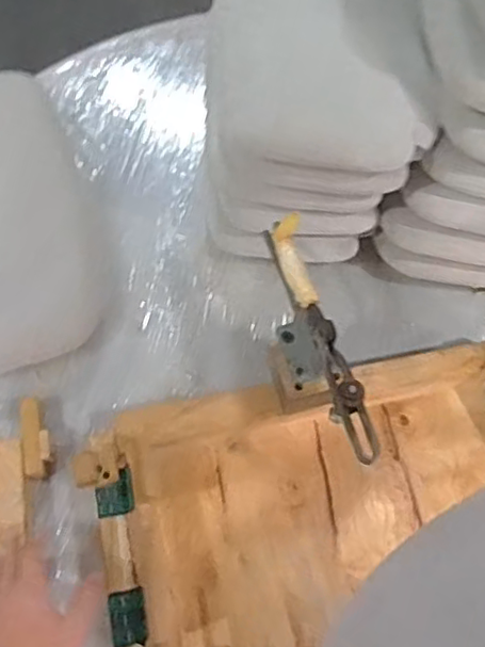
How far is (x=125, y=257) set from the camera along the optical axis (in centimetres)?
87.2

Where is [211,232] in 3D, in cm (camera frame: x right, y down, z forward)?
(-4.4, -12.8, 91.0)

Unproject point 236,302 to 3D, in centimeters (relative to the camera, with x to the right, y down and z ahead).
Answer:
(-1.0, -3.1, 86.9)

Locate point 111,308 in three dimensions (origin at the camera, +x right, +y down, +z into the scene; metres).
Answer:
(-0.169, -0.021, 0.841)

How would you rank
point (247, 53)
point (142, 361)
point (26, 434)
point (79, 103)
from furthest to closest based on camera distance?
point (79, 103)
point (142, 361)
point (26, 434)
point (247, 53)

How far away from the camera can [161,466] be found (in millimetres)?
753

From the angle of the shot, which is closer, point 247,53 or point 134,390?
point 247,53

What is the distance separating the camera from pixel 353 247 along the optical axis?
33.69 inches

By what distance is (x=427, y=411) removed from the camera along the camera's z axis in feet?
2.61

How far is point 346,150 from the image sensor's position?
0.63 metres

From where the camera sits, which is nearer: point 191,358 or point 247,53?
point 247,53

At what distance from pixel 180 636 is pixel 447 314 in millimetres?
506

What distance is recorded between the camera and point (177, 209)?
919 mm

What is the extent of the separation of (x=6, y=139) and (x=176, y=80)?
0.929 feet

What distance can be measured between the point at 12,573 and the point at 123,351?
0.991 feet

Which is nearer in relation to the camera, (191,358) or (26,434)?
(26,434)

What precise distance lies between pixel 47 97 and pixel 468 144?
24.34 inches

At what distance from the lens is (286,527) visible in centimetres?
73.9

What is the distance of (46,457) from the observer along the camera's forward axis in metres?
0.75

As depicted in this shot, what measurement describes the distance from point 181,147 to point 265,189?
11.55 inches

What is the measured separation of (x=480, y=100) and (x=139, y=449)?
19.13 inches

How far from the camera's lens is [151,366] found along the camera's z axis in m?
0.82

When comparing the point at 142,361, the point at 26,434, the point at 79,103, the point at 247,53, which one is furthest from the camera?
the point at 79,103
